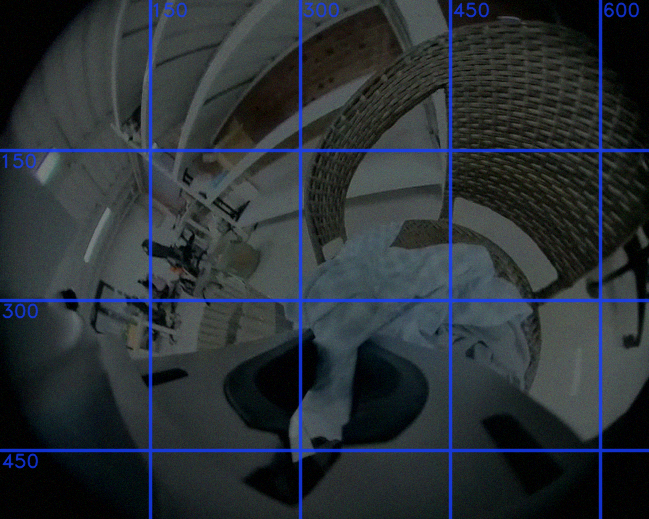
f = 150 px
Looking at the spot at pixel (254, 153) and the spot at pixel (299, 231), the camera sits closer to the spot at pixel (254, 153).
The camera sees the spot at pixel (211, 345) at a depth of 538 millimetres.
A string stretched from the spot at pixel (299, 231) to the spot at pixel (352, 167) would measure 946 millimetres.
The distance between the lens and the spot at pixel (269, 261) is 1203 millimetres.
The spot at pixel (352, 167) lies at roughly 253 millimetres from the camera.
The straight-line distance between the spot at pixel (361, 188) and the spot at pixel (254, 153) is 625 millimetres.
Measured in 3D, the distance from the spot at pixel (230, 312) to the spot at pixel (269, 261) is 610 millimetres.
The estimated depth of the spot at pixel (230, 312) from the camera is 638 millimetres.
